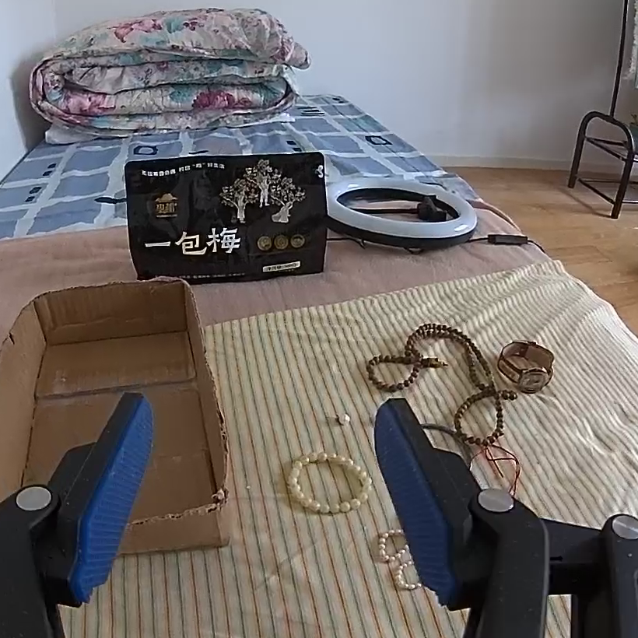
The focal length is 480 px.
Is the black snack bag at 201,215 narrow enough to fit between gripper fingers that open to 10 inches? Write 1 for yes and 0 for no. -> 1
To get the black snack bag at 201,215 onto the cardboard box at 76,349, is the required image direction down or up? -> down
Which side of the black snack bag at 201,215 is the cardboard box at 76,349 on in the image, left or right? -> left
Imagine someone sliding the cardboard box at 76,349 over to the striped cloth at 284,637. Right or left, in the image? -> right
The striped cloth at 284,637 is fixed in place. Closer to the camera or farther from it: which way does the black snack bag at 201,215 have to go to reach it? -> closer
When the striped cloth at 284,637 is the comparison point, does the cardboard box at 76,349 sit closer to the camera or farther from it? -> farther
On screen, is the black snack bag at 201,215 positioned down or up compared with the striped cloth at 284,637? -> up
